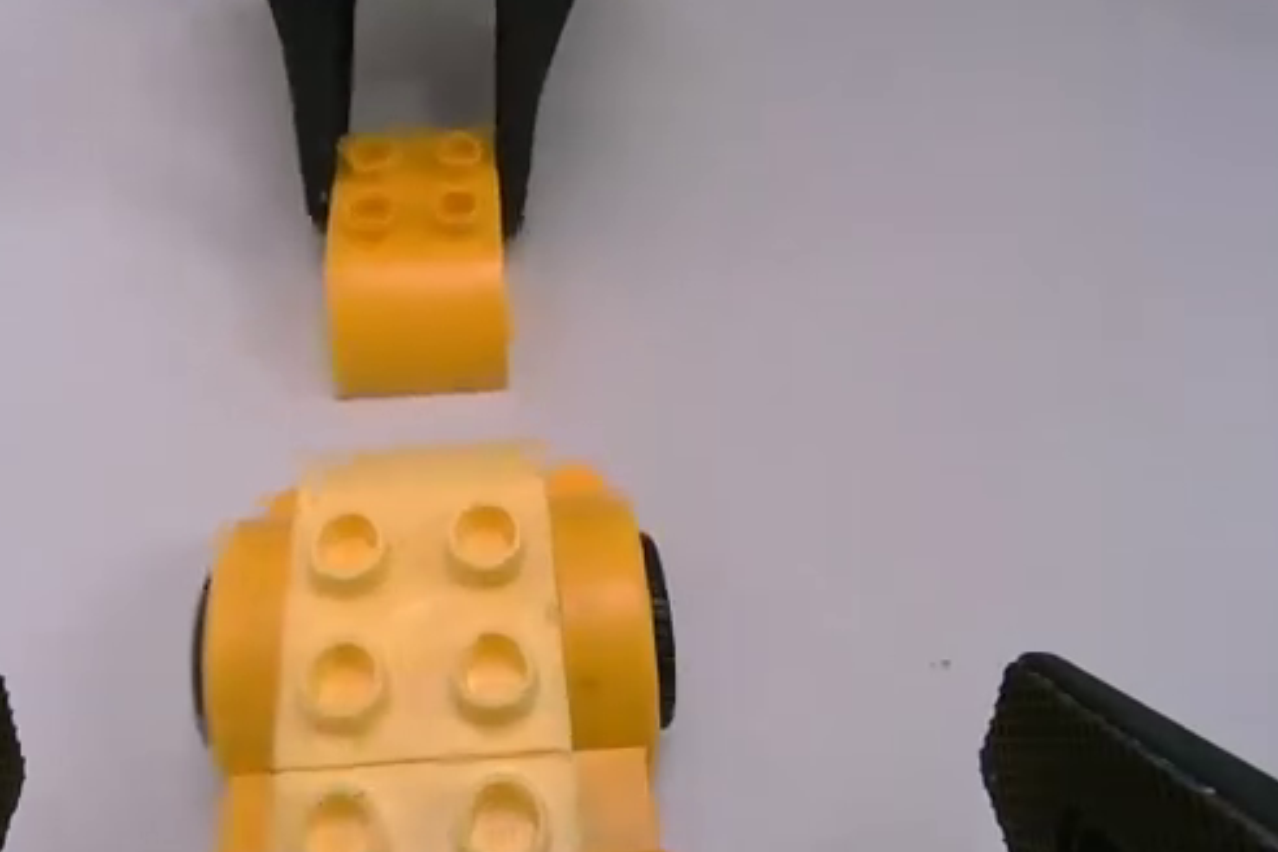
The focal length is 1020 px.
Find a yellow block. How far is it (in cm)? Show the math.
Location: (416, 276)
Edges: (327, 270), (503, 257)
Size in pixels = √((503 − 327)² + (270 − 257)²) = 176 px
Real size ≈ 3.1 cm
Depth = focal length × real size / size in pixels = 1020 × 3.1 / 176 = 18.0 cm
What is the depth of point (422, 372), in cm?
18.4
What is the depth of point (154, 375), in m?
0.192
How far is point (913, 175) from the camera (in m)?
0.221
